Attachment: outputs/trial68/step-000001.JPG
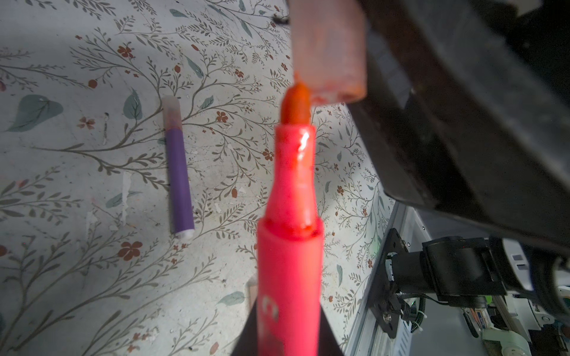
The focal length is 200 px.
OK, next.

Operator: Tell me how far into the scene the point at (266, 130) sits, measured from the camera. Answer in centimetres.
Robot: 29.6
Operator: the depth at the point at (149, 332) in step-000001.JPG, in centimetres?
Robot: 14.3
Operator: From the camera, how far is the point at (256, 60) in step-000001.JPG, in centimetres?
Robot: 34.0
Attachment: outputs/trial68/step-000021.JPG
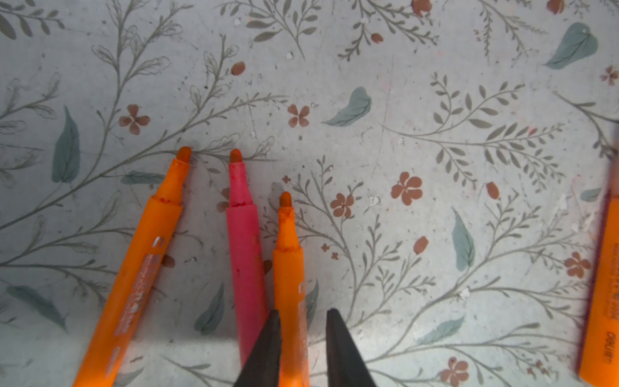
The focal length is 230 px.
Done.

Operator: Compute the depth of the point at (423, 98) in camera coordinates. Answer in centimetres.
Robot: 12.5
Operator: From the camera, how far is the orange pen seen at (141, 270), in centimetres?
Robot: 10.2
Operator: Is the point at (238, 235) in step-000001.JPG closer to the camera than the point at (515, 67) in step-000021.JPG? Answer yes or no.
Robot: no
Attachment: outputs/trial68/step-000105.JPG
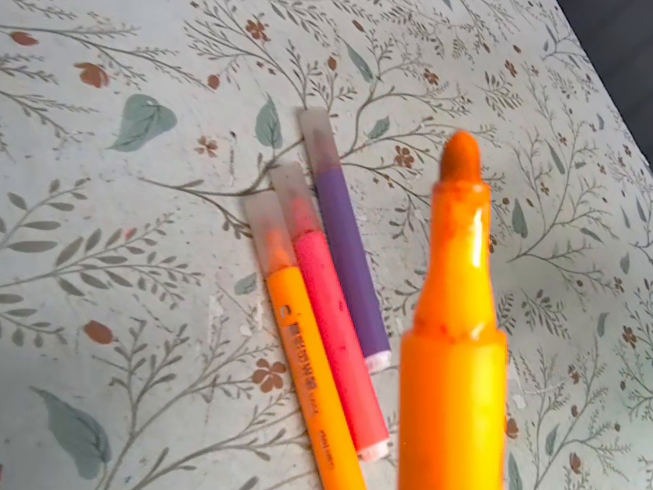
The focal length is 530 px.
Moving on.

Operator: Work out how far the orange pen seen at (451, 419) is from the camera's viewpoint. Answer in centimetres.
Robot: 6.5
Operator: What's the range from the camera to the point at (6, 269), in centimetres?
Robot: 19.9
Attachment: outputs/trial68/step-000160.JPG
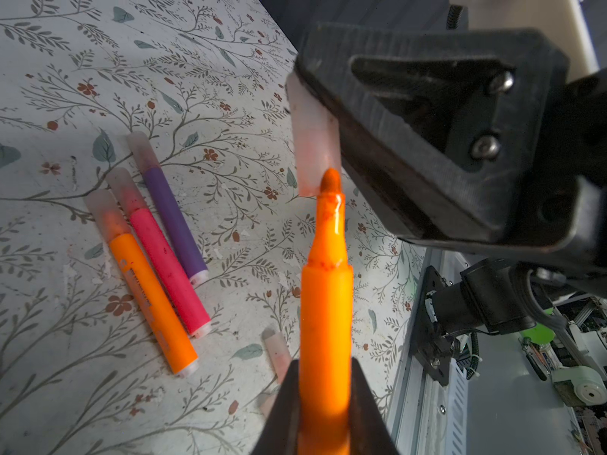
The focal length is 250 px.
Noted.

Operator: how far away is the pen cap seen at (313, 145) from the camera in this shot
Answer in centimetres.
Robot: 8.1
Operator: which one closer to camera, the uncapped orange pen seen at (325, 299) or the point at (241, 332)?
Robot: uncapped orange pen seen at (325, 299)
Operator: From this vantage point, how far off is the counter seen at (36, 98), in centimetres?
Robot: 20.6
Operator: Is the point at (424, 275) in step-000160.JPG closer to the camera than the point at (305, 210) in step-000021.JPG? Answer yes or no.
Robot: no
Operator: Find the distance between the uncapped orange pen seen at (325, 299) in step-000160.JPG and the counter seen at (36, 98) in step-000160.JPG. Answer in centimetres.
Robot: 26.9
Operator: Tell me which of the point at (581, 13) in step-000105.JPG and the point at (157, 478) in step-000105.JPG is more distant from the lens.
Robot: point at (581, 13) in step-000105.JPG
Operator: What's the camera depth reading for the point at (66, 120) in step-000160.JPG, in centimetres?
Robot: 21.1
